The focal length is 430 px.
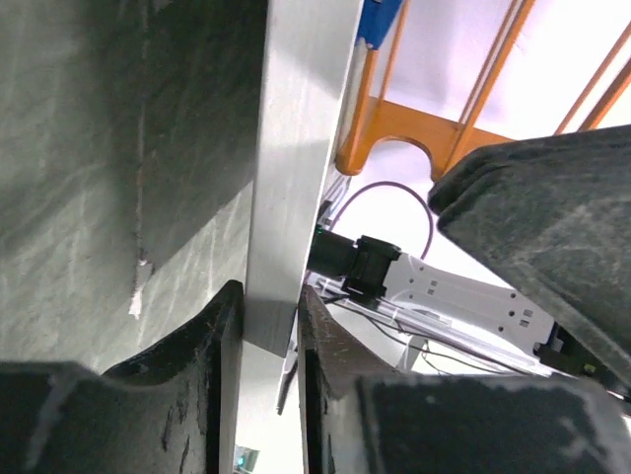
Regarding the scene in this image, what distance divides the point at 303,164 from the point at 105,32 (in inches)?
3.23

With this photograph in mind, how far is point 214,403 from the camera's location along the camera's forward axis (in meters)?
0.090

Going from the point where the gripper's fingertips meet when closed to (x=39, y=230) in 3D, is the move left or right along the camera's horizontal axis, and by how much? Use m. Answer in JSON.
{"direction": "left", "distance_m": 0.075}

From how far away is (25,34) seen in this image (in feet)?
0.345

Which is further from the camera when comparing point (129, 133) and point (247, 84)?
point (247, 84)

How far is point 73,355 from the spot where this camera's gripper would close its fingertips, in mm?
99

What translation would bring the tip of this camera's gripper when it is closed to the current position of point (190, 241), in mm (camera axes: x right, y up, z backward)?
(-59, 16, -101)

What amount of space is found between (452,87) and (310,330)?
711mm

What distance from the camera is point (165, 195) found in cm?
20.2

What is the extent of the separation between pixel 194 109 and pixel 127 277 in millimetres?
87

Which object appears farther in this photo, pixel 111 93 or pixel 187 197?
pixel 187 197

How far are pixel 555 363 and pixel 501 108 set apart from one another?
47.8 cm

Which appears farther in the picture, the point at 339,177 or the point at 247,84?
the point at 339,177

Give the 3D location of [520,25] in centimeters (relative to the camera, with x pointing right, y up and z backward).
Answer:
(20.9, 21.7, -44.8)

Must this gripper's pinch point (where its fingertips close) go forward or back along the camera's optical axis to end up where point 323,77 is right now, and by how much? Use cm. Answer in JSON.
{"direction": "back", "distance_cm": 5.2}

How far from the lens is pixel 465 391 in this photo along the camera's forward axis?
0.033 meters

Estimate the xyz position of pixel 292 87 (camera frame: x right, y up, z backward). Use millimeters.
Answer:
(-5, 35, -99)

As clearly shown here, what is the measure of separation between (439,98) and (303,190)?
27.28 inches

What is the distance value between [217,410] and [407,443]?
7.0 centimetres

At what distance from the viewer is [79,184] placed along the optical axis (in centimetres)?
14.4

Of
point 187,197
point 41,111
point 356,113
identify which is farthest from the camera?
point 356,113

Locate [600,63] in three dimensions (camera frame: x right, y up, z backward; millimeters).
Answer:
(397, 241, -613)

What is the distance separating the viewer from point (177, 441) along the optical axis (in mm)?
61

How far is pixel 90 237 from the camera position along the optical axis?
15.9 cm

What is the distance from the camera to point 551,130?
71.2 centimetres

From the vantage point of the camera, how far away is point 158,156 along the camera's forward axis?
0.605 ft

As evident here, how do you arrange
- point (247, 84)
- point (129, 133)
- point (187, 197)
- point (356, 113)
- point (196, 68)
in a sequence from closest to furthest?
point (129, 133) → point (196, 68) → point (187, 197) → point (247, 84) → point (356, 113)
